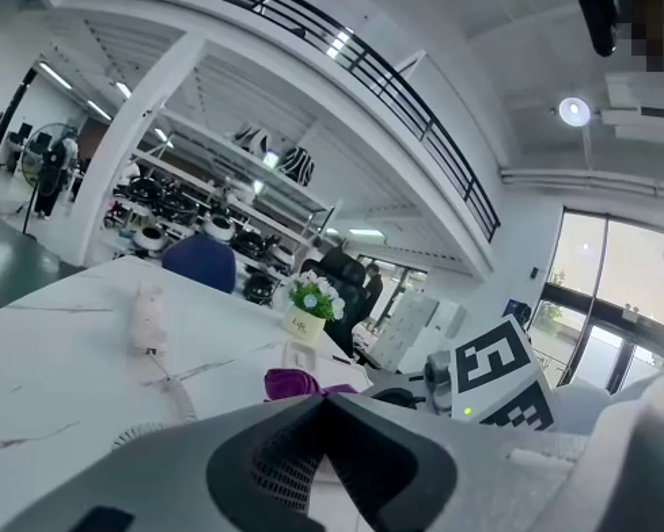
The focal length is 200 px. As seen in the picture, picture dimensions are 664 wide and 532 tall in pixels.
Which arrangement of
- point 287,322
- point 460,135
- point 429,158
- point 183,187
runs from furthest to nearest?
1. point 460,135
2. point 429,158
3. point 183,187
4. point 287,322

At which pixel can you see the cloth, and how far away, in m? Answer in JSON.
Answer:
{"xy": [298, 384], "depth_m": 0.185}

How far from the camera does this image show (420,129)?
8.240 ft

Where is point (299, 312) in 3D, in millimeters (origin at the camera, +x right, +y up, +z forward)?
(-93, -134, 569)

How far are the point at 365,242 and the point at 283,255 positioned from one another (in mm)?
3782

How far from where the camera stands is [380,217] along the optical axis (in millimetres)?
3803

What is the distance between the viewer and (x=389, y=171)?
2283 mm

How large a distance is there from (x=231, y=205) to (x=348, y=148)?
180.7cm

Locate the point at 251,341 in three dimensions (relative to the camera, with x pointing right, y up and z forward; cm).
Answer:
(-17.4, -16.2, 40.7)

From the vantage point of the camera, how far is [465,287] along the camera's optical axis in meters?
3.575

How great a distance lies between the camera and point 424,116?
250.3cm

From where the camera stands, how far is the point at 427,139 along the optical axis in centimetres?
258.9

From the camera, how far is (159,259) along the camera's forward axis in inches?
63.16

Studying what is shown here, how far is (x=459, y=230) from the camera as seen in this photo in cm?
279.8

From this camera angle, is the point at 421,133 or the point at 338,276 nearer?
the point at 338,276

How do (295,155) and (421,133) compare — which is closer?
(295,155)

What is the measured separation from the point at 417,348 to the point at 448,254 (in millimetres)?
2038

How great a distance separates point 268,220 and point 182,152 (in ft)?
17.902
